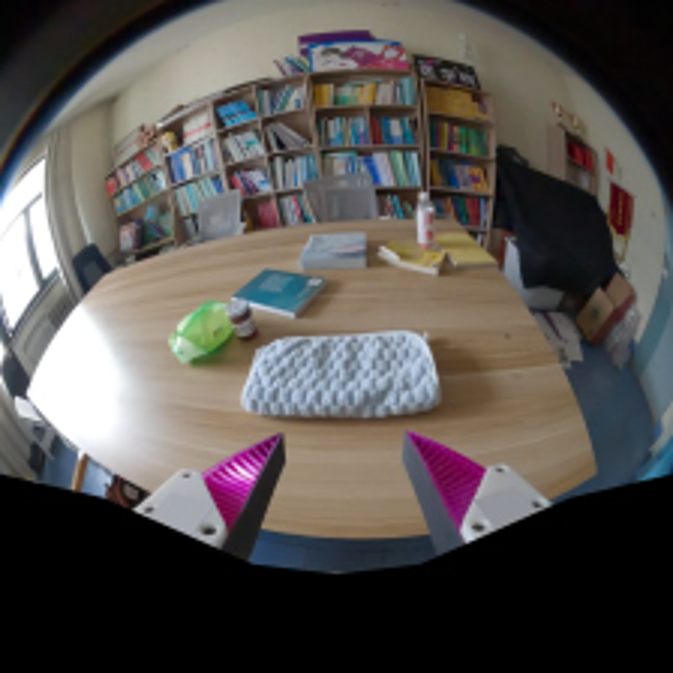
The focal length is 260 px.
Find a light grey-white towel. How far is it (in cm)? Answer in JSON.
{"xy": [341, 374], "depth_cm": 46.5}
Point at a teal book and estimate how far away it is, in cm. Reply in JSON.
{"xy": [280, 292], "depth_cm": 71.6}
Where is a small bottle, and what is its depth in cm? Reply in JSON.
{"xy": [425, 220], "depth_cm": 77.2}
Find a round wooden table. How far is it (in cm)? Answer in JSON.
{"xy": [181, 407], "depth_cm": 48.1}
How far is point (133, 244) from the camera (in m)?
1.973
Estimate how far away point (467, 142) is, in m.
1.430
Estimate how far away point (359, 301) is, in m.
0.677
